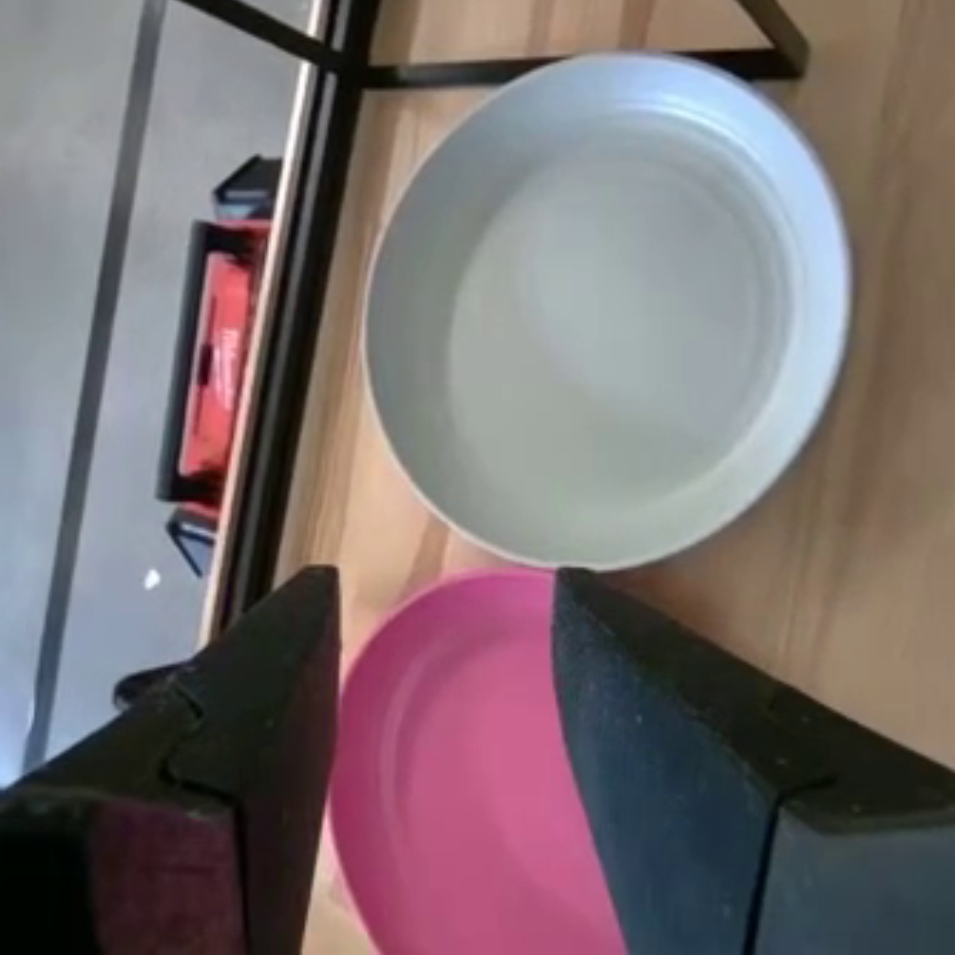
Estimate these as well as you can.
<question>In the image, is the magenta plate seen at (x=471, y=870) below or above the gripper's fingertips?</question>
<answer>The magenta plate seen at (x=471, y=870) appears below the gripper's fingertips in the image.</answer>
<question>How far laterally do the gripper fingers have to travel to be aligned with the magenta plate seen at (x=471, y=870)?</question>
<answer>Estimate: 3.1 centimeters right.</answer>
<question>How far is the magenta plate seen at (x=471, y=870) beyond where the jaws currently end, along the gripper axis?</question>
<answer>21.1 centimeters more.</answer>
